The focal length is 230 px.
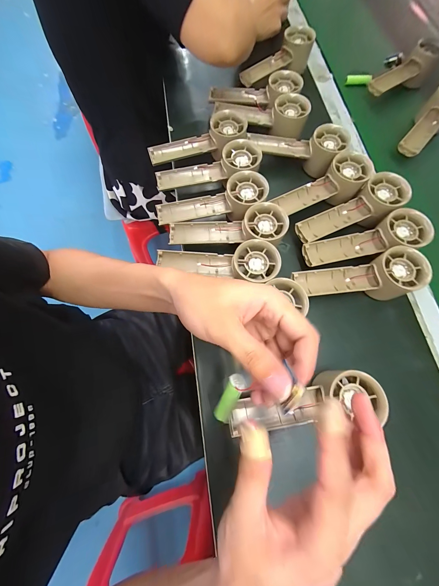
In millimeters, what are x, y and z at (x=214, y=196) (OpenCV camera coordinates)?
(-7, -145, 336)

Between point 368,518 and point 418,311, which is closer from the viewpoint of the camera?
point 368,518

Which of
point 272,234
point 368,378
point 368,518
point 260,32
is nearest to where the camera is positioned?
point 368,518

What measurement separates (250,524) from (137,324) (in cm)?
38.4

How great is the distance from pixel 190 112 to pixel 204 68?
151mm

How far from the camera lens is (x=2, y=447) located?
7.83 inches

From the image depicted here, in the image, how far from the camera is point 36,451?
9.16 inches

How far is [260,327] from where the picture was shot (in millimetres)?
197

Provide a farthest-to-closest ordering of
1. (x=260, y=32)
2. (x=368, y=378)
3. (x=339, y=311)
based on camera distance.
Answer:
(x=260, y=32) → (x=339, y=311) → (x=368, y=378)

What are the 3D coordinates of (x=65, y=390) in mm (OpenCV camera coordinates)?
(-181, 113, 279)

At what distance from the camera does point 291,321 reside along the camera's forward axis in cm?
16.8

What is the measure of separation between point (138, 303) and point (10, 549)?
228 millimetres

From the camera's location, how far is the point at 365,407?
15.8 centimetres

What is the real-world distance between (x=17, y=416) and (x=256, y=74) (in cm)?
62.3

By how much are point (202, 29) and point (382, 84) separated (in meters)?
0.351

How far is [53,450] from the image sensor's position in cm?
25.4

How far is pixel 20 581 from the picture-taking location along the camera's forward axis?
0.713 feet

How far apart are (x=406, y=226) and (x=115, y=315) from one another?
0.539m

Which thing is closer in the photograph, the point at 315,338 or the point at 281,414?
the point at 315,338

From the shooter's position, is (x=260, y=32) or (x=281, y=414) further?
(x=260, y=32)

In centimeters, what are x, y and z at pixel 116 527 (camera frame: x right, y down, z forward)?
(-32.1, 72.2, 75.6)

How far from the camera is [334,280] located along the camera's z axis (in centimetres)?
31.2

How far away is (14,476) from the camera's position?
0.203m
